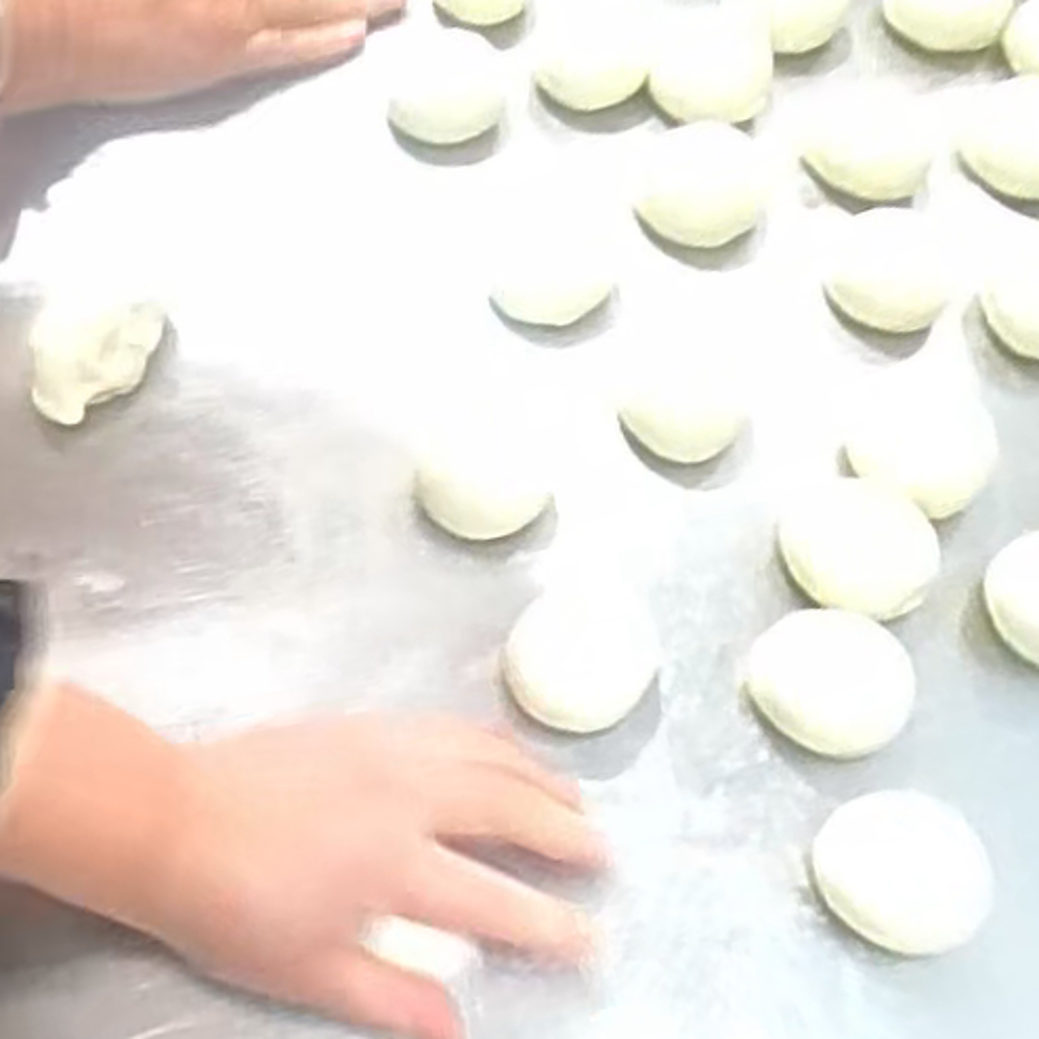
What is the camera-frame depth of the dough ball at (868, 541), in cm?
50.1
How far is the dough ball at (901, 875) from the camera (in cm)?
44.7
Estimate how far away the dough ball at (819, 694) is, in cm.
47.5
